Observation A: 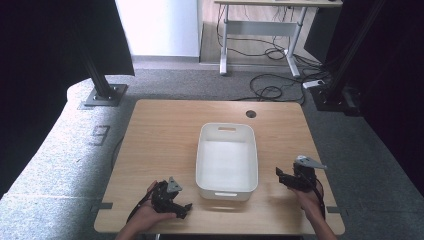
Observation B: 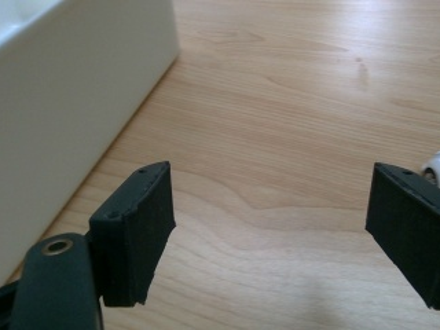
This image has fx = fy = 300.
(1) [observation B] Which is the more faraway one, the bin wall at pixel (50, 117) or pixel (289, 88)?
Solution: Pixel (289, 88).
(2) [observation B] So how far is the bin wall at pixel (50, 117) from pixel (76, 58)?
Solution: 3.3 centimeters.
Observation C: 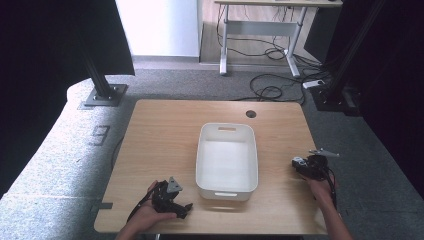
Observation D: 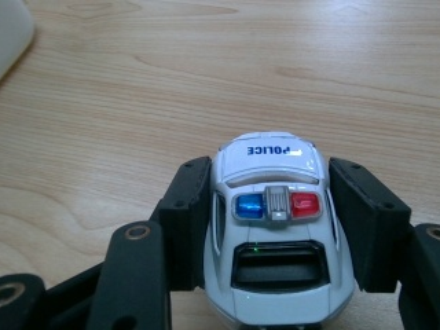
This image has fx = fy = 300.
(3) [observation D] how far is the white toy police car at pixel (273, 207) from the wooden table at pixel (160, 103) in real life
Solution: 11.8 centimeters.
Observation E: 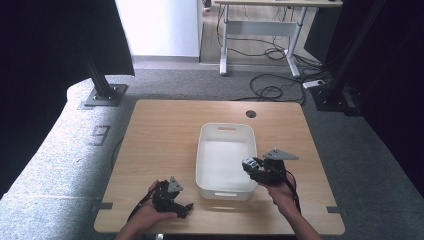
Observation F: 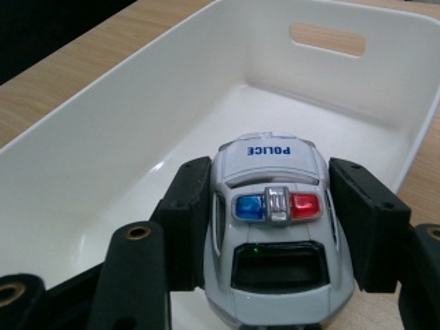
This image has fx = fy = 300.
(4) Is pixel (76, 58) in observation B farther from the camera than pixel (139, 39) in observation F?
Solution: No.
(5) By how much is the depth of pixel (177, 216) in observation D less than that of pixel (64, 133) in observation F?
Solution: 14.5 centimeters.
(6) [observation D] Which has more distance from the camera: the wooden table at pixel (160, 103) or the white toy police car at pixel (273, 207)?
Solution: The wooden table.
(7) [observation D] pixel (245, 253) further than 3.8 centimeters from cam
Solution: Yes.
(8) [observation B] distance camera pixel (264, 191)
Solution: 17.3 centimeters.
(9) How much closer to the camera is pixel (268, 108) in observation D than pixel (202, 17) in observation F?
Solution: 10.7 centimeters.
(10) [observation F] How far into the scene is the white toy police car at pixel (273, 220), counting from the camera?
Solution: 7.5 centimeters.
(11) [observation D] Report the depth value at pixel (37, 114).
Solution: 18.4 centimeters.
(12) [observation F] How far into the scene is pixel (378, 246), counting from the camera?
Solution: 6.8 centimeters.
